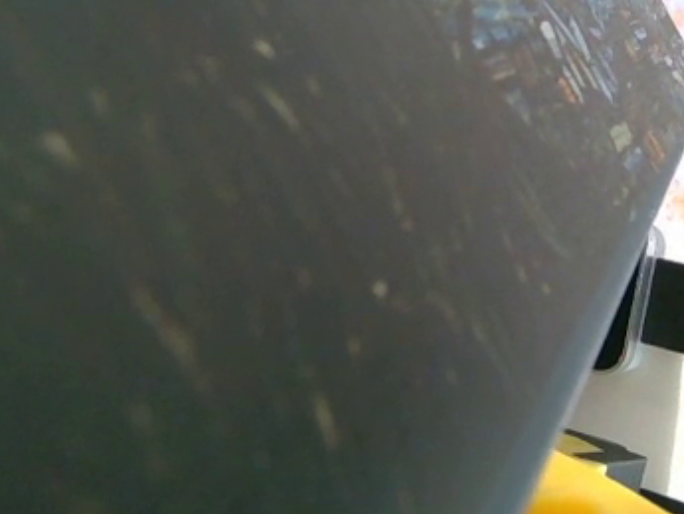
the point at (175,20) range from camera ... 0.053 meters
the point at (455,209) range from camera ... 0.069 meters
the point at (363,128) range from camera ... 0.063 meters
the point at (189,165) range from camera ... 0.052 meters
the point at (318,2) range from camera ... 0.062 meters
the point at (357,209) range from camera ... 0.061 meters
